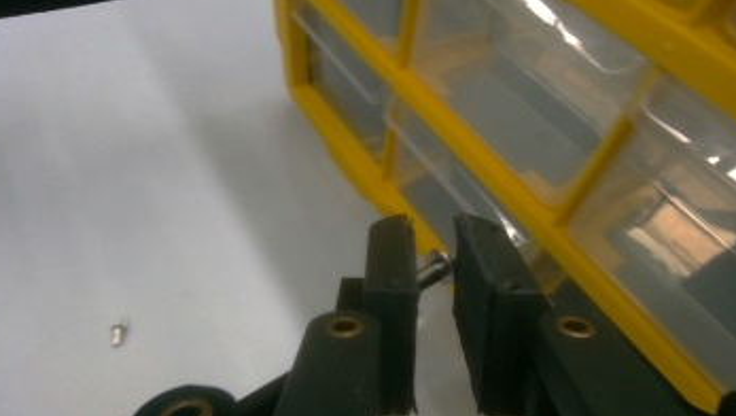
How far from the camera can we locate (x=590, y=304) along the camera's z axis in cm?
19.3

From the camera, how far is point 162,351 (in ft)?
0.894

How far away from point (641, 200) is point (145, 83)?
0.395 m

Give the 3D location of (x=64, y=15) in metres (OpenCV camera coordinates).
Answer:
(-0.288, -0.182, 0.454)

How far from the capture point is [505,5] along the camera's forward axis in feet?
0.591

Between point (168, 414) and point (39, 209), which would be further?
point (39, 209)

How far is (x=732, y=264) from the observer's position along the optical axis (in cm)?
14.0

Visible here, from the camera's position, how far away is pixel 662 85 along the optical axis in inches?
5.18

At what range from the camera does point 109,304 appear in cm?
28.8

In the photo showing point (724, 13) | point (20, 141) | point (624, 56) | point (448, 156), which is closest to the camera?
point (724, 13)

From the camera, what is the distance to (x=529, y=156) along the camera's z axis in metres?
0.199

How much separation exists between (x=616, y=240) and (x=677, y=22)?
8.3cm

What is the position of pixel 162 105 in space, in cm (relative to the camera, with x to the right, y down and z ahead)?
(-17.1, -8.6, 39.4)

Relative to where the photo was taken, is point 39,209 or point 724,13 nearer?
point 724,13

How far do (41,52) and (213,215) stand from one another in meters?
0.246

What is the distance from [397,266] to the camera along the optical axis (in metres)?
0.083

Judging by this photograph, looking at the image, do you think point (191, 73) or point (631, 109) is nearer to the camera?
point (631, 109)

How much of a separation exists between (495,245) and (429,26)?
0.165 meters

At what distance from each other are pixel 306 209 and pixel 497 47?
19.0 cm

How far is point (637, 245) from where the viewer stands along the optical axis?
0.168m

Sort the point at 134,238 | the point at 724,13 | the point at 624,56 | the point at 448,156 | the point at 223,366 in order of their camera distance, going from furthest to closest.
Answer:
the point at 134,238, the point at 223,366, the point at 448,156, the point at 624,56, the point at 724,13

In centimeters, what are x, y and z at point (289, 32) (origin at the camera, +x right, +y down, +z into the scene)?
(-5.7, -12.9, 34.6)

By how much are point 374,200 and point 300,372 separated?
0.271 m
